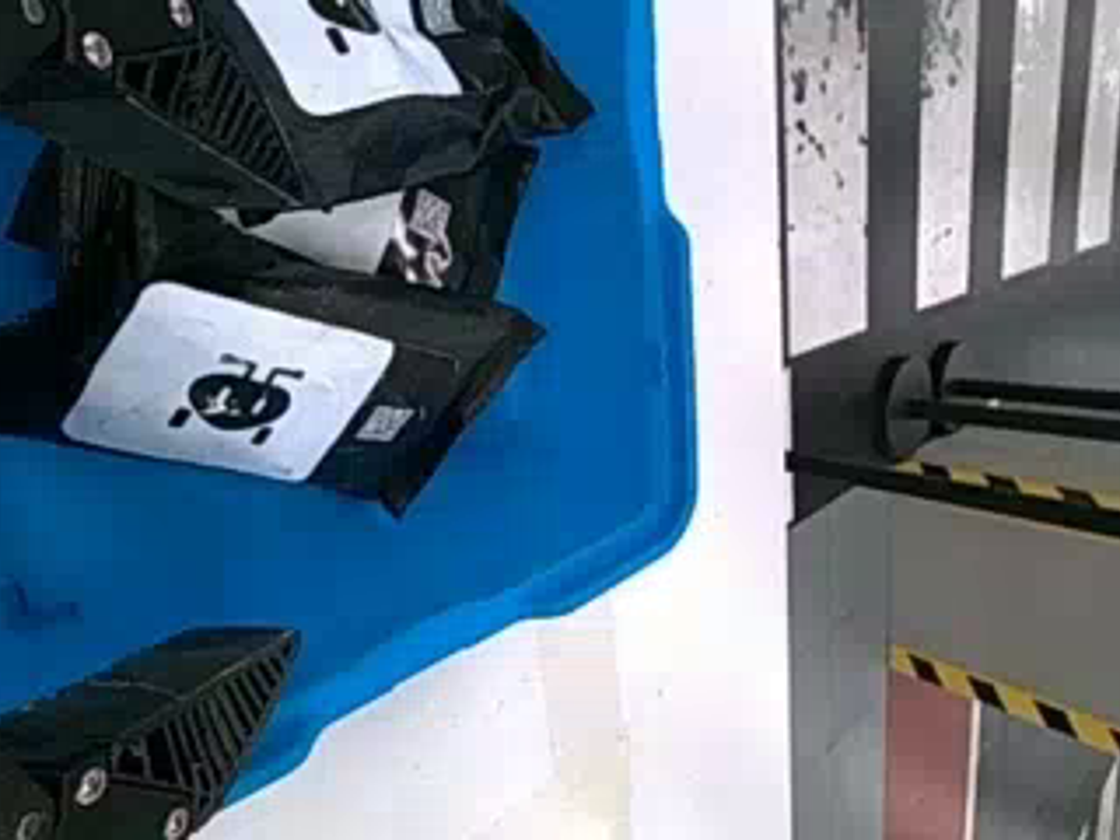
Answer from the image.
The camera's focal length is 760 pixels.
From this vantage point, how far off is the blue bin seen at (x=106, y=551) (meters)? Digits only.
0.211
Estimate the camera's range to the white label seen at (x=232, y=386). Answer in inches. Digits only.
7.4
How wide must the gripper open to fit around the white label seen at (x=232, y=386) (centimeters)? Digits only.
6.3
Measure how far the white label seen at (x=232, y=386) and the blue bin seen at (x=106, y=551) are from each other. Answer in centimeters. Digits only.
6.9
